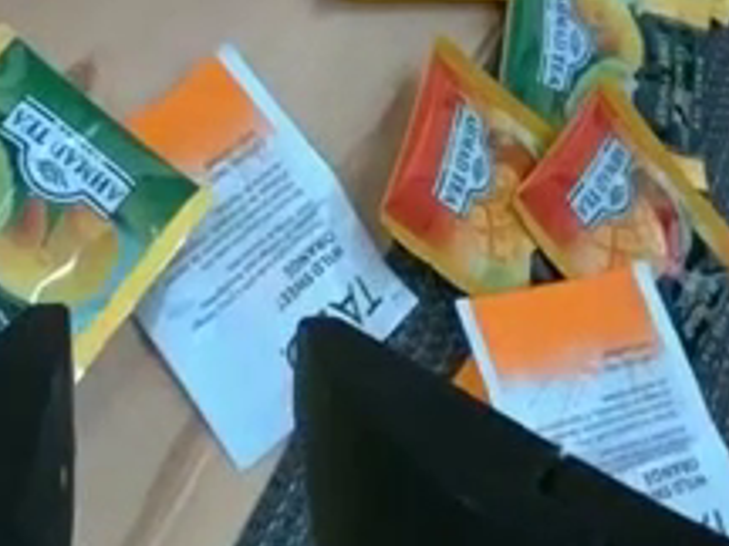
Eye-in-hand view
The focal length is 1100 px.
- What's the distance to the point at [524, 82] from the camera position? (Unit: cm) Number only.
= 32.6
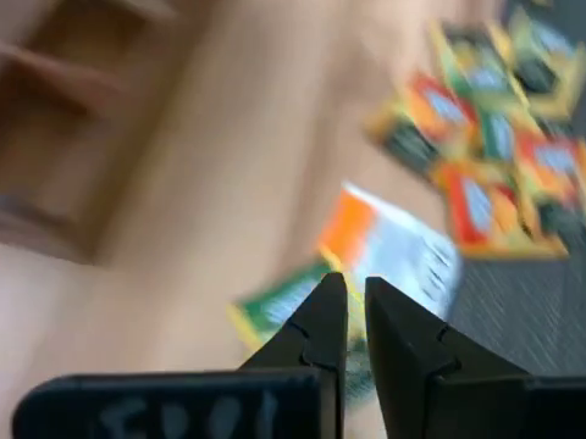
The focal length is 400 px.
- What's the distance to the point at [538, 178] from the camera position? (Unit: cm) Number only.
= 25.5
